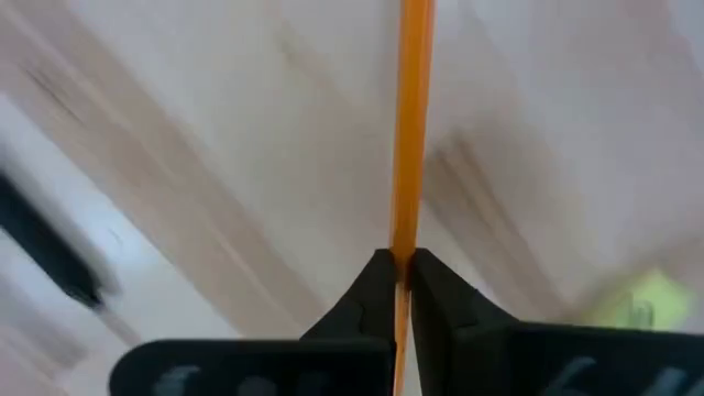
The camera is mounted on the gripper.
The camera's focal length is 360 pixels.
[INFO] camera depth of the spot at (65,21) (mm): 110
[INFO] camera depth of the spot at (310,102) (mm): 117
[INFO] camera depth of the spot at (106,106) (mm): 118
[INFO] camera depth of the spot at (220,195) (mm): 128
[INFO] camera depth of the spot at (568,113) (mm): 117
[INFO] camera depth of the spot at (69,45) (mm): 112
